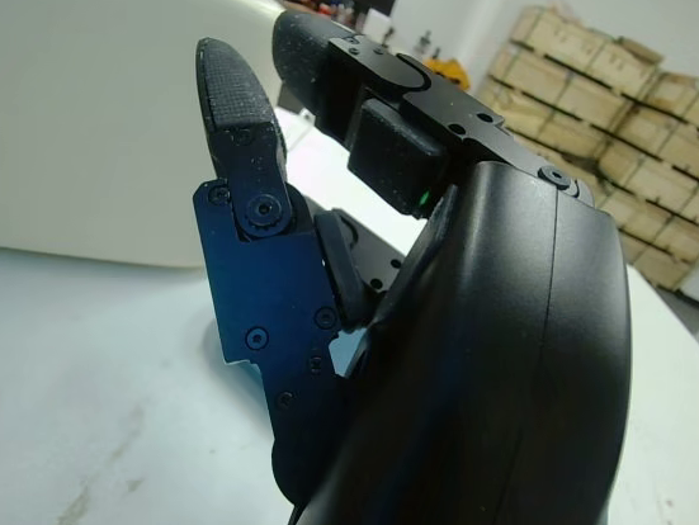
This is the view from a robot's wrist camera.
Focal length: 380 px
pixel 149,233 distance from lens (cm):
22.3
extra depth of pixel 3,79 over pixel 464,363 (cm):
10.1
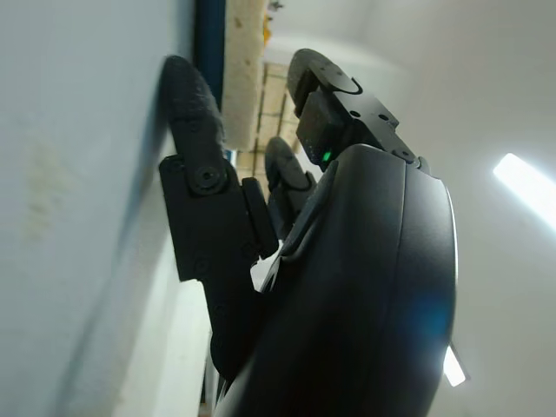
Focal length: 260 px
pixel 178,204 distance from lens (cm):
7.4
